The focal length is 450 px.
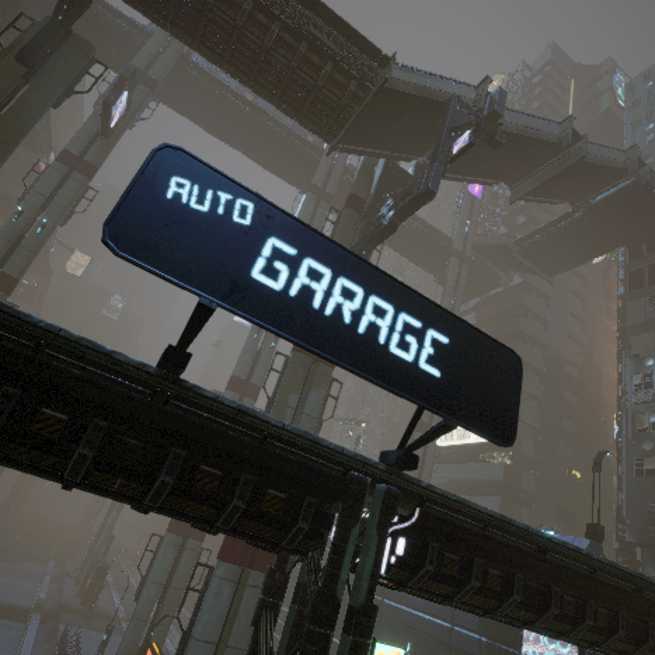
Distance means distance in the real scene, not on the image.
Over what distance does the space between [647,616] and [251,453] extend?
1274 centimetres

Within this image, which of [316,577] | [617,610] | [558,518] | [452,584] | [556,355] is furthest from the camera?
[556,355]

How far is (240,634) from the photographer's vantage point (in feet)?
53.2

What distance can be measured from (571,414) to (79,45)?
47.6 m

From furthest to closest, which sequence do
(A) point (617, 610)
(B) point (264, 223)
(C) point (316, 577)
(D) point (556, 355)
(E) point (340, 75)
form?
(D) point (556, 355) > (E) point (340, 75) > (A) point (617, 610) > (C) point (316, 577) > (B) point (264, 223)

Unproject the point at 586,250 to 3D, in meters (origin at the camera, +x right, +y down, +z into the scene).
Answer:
(21.56, -6.36, 36.95)

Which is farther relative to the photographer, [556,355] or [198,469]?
[556,355]

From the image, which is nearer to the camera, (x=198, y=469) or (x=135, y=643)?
(x=198, y=469)

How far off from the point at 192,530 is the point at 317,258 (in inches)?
948

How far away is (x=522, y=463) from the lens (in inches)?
1565

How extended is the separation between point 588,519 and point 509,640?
1115 inches

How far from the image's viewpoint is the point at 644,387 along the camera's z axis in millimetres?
30274

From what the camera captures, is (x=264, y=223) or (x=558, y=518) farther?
(x=558, y=518)

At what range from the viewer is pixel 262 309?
264 inches

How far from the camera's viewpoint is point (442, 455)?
45377mm

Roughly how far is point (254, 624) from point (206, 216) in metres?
9.32

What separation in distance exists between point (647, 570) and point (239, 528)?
29.7 meters

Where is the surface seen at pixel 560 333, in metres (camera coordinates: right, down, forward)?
(24.75, 0.64, 47.07)

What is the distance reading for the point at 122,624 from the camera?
134ft

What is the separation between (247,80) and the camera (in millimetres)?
20855

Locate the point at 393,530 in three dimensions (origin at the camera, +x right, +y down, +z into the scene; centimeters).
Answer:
(149, 457, 991)

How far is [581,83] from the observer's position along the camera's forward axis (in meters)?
61.9

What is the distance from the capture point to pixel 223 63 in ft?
66.4
